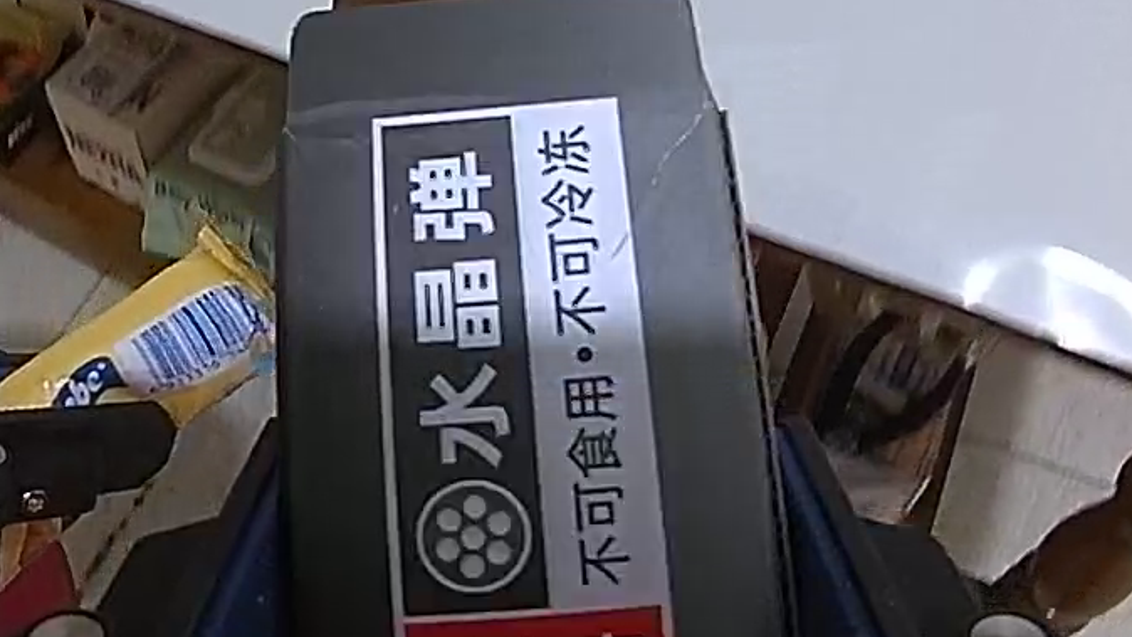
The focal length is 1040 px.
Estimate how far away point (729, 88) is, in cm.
29.1
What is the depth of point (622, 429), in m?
0.10
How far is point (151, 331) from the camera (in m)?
0.18
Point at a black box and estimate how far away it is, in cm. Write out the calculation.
Position in the image: (529, 442)
Opposite edges: (285, 433), (770, 412)
Span in pixels = sqrt((770 - 285)^2 + (433 - 412)^2) = 485 px
Actual span ≈ 5.0 cm
Depth = focal length * actual span / span in pixels = 1040 * 5.0 / 485 = 10.7 cm
